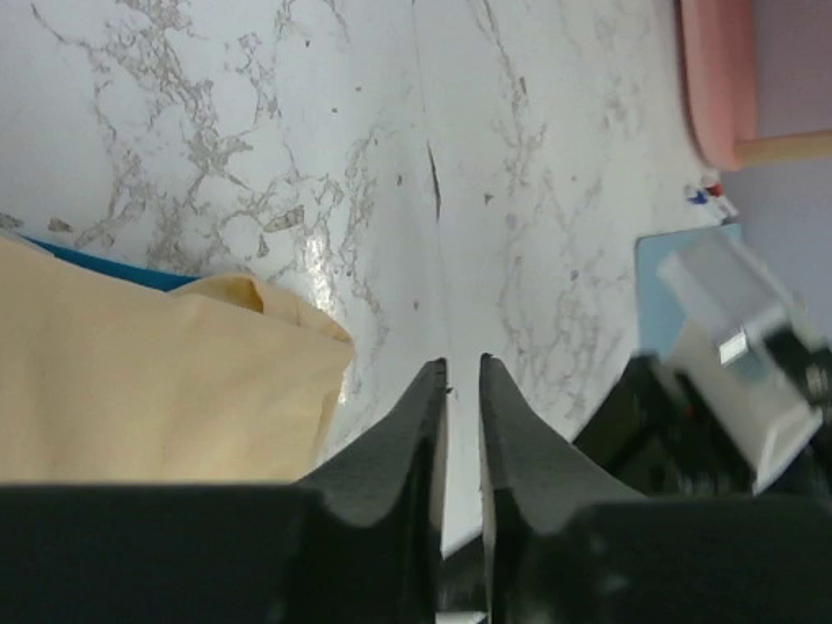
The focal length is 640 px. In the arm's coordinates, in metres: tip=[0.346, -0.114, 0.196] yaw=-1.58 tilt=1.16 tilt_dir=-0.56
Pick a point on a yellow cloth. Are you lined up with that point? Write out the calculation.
Yellow cloth: at (79, 374)
Spot straight below the gripper: (175, 348)
Error right in the picture: about -0.032 m
Error up in the picture: about -0.007 m
Picture right, in the arm's axes = (cos(yaw), sin(yaw)) = (cos(-1.58), sin(-1.58)) = (-0.009, -1.000)
Picture up, in the arm's axes = (-sin(yaw), cos(yaw)) = (1.000, -0.009)
Move = error right * picture right + error up * picture up = -0.032 * (-0.009, -1.000) + (-0.007) * (1.000, -0.009) = (-0.007, 0.032) m
Goal = tip + move = (0.346, -0.114) + (-0.007, 0.032) = (0.339, -0.082) m
Length of the move = sqrt((-0.007)^2 + 0.032^2) = 0.033 m
Lined up (within 0.02 m)? 0.033 >= 0.02, so no
